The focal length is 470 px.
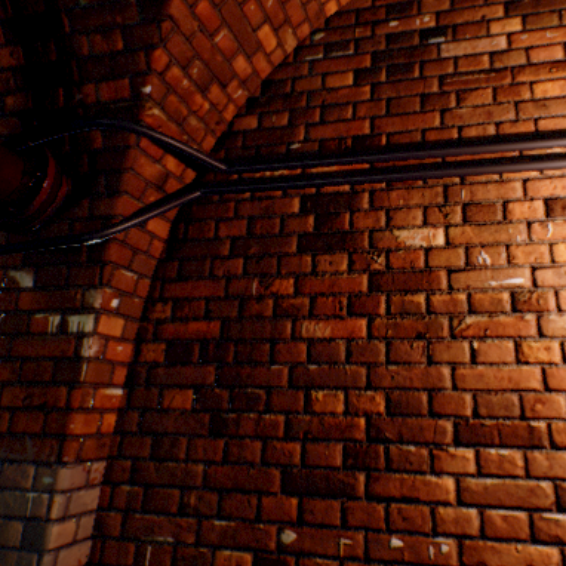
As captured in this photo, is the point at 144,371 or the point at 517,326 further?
the point at 144,371

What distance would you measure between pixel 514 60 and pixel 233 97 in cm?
131

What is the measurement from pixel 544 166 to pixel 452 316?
2.28ft

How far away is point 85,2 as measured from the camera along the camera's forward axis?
1.90 metres

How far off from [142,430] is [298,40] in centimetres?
193

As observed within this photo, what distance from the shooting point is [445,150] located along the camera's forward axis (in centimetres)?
186

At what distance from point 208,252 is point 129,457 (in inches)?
34.5

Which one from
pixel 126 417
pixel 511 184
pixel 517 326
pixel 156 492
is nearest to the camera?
pixel 517 326

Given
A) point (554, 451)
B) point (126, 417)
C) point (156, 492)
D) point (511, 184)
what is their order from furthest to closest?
point (126, 417) → point (156, 492) → point (511, 184) → point (554, 451)

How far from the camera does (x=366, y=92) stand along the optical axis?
2113 millimetres

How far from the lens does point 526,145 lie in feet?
5.69

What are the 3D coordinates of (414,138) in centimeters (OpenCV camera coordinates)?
(58, -64, 197)

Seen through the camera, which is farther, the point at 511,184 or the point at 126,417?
the point at 126,417

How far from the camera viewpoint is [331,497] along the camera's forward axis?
175 cm

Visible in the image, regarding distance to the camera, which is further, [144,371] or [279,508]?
[144,371]

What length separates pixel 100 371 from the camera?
204cm

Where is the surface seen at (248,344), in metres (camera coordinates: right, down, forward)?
(-0.13, 0.24, 2.02)

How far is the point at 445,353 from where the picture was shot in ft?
5.63

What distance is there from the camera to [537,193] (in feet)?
5.64

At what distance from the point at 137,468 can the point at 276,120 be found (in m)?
1.61

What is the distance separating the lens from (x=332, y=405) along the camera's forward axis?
1.83 metres

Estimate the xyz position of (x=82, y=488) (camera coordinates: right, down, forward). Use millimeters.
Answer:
(-728, 756, 2002)

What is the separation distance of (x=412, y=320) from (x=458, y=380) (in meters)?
0.27
